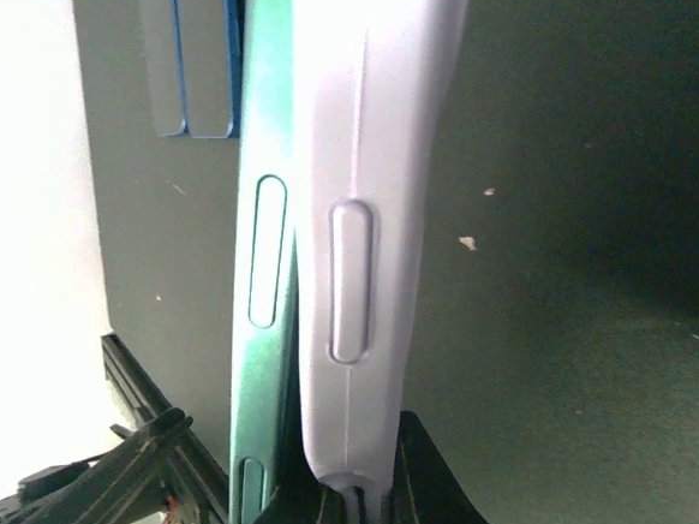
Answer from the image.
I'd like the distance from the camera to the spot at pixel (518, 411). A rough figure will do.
Roughly 146 mm
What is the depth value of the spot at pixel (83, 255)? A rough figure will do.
Roughly 683 mm
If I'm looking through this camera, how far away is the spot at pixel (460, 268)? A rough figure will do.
Roughly 157 mm
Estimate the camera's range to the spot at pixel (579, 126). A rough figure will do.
Roughly 120 mm
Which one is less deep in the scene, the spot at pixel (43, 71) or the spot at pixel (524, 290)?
The spot at pixel (524, 290)
